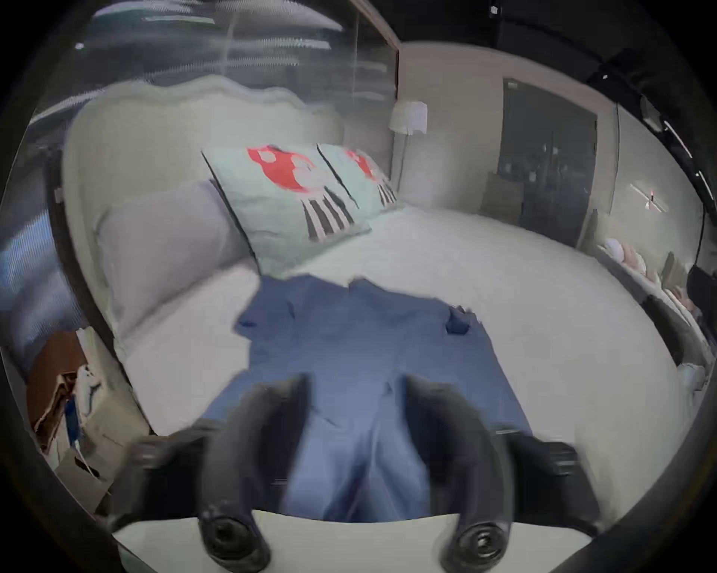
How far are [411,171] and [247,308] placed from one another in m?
2.743

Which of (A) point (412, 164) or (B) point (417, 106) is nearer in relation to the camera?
(B) point (417, 106)

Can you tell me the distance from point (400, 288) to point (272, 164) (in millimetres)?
431

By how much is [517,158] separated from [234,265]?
119.57 inches

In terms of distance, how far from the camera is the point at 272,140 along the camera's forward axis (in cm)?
77.3

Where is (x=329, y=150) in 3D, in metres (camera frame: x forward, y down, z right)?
(0.795, -0.590, -0.128)

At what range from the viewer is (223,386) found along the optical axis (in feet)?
0.650

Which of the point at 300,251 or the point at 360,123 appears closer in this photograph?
the point at 300,251

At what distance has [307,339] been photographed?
27.1 cm

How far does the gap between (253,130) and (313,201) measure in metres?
0.590

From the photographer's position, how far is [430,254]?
55.7cm

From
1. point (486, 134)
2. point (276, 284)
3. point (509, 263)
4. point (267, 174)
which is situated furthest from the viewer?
point (486, 134)

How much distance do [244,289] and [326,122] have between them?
1.246m

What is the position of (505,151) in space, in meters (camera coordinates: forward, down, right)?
(1.851, -1.656, 1.789)

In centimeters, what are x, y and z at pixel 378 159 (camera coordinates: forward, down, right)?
(208.6, -140.7, 21.0)

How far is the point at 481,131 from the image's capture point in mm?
1855

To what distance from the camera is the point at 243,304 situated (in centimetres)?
33.9

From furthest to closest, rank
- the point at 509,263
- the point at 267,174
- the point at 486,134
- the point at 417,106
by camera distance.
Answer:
the point at 486,134
the point at 417,106
the point at 509,263
the point at 267,174

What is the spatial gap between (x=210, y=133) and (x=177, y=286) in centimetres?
60.4

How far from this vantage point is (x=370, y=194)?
844mm

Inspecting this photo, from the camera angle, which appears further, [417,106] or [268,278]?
[417,106]

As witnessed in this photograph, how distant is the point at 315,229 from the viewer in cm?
47.6

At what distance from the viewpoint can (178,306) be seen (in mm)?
313
